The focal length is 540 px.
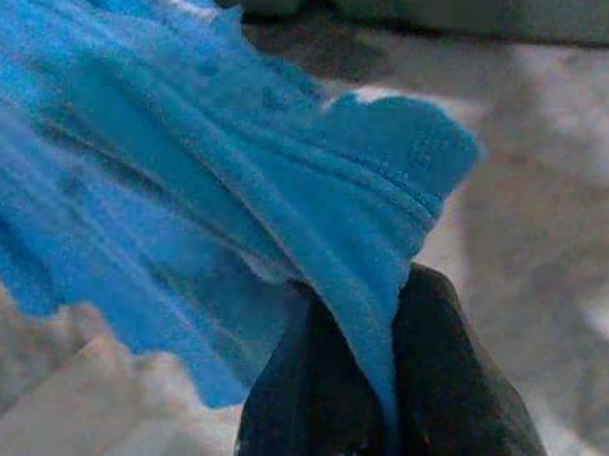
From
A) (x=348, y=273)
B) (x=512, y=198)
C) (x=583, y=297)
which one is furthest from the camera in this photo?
(x=512, y=198)

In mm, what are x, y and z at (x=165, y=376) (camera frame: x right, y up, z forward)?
(-227, -244, 876)

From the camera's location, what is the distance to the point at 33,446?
0.897 meters

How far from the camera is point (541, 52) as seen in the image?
97.4 cm

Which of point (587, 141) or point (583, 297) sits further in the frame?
point (587, 141)

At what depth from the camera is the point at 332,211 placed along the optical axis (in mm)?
78

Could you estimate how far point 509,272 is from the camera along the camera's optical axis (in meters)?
0.770

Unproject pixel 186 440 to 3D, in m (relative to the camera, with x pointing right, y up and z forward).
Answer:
(-0.179, -0.324, 0.805)

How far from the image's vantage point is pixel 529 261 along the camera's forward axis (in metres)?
0.770

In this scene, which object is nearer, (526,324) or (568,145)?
(526,324)

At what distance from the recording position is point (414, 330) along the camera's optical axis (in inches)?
2.60

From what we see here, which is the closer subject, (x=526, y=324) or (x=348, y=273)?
(x=348, y=273)

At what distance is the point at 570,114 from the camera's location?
34.77 inches

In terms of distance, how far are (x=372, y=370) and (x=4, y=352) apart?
1.160 m

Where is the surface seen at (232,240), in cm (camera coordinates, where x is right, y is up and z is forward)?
(-1.1, -0.2, 8.3)

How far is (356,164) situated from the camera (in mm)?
82

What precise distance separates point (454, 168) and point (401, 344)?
3.4cm

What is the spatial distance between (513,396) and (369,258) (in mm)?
25

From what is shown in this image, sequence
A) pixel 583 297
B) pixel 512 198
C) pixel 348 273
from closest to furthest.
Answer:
pixel 348 273 → pixel 583 297 → pixel 512 198

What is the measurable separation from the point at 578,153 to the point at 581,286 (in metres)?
0.243

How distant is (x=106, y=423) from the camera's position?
87.0cm
